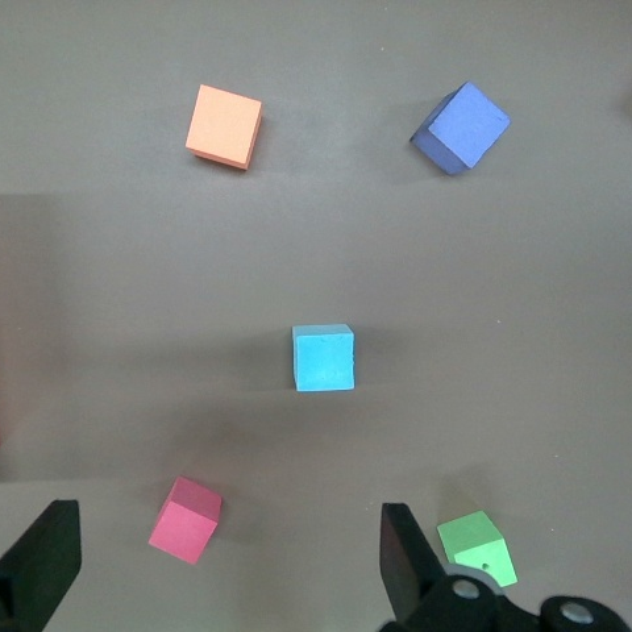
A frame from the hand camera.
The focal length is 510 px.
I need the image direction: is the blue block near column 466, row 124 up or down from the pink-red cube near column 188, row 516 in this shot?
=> up
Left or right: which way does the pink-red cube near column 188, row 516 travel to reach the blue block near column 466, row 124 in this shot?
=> right
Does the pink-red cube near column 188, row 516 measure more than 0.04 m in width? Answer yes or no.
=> yes
